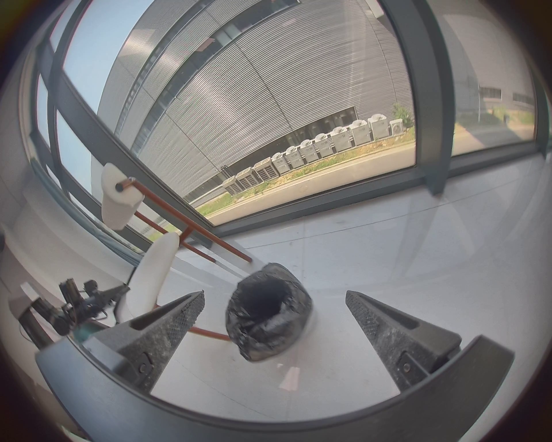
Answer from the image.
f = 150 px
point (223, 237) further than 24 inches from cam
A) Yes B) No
A
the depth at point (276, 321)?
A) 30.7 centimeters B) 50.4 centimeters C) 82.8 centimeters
A
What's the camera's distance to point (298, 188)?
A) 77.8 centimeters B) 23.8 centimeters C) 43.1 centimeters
A
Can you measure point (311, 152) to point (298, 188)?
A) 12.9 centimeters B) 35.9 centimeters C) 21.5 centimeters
C
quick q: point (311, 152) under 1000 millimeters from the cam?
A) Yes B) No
A
